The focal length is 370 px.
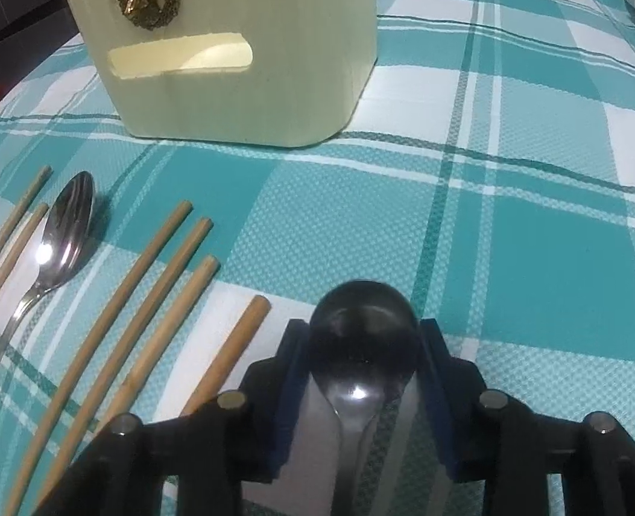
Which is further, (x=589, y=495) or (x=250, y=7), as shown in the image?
(x=250, y=7)

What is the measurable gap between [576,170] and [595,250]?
50mm

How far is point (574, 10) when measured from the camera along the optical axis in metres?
0.273

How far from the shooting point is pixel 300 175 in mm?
172

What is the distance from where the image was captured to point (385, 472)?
101mm

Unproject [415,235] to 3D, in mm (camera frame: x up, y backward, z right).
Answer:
(9, -146, 39)

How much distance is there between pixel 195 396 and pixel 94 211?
0.418 feet

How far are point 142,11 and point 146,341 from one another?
0.466 feet

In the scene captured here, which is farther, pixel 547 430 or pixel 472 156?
pixel 472 156

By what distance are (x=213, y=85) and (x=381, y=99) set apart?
0.315ft

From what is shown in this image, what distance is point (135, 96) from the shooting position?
0.181m

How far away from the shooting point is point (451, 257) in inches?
5.42

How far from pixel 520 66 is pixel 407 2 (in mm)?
149

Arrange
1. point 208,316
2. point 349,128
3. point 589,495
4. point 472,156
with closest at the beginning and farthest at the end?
point 589,495, point 208,316, point 472,156, point 349,128

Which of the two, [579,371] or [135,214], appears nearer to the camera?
[579,371]

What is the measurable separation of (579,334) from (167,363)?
15.5 centimetres

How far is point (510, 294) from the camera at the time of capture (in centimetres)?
12.5

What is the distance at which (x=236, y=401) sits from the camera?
7.9 centimetres

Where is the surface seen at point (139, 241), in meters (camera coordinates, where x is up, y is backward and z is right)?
(0.007, -0.165, -0.087)

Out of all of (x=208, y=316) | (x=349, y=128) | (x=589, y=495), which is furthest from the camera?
(x=349, y=128)

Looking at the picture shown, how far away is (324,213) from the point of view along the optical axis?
158 mm

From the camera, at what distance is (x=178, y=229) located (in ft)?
0.545

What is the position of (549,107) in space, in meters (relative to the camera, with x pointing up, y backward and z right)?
(0.090, -0.179, 0.139)
